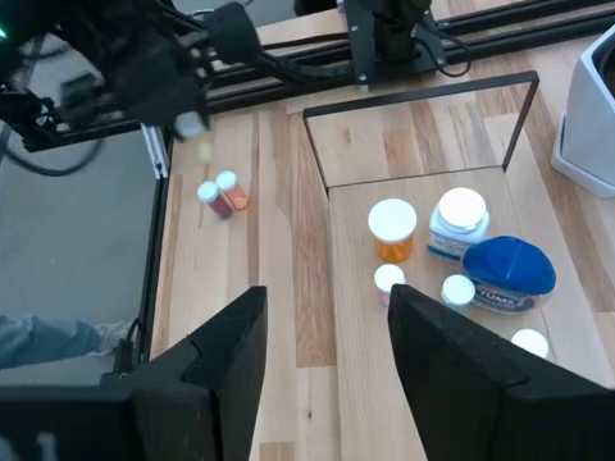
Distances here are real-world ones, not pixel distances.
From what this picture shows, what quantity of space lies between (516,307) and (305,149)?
1.138ft

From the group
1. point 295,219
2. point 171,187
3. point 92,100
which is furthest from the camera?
point 171,187

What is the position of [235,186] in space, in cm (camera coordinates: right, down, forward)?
(-9.3, -5.7, 53.0)

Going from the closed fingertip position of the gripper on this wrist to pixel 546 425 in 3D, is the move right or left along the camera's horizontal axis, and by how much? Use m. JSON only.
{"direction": "right", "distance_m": 0.024}

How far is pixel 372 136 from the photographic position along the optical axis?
58.3 centimetres

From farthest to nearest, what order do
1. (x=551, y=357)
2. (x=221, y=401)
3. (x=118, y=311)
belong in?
(x=118, y=311) > (x=551, y=357) > (x=221, y=401)

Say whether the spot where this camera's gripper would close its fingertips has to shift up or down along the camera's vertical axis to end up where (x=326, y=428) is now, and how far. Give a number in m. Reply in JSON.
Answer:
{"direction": "down", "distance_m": 0.187}

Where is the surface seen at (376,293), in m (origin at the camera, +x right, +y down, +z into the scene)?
(0.071, 0.066, 0.439)

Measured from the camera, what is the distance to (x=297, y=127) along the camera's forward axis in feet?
2.028

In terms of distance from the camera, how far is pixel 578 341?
420 mm

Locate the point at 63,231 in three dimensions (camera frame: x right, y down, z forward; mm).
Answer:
(-984, 3, 1623)

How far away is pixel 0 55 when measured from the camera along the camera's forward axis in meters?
0.269

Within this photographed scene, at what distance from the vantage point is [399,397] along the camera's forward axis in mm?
391

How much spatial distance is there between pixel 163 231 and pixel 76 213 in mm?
1299

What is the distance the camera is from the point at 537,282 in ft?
1.100

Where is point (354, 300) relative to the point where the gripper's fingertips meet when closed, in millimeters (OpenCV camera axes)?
(43, 54, 331)

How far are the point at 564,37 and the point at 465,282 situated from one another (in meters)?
0.437

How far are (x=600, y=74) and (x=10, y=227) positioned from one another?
200.5 centimetres

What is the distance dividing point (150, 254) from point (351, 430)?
35.5cm

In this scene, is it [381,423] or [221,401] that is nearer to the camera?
[221,401]

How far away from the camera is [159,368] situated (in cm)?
6.3

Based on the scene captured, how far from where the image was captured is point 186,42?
34.7 centimetres

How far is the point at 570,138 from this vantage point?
0.471 metres

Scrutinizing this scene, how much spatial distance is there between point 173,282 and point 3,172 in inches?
71.96

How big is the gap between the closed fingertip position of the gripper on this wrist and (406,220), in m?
0.299

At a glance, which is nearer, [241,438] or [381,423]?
[241,438]

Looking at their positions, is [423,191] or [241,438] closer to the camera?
[241,438]
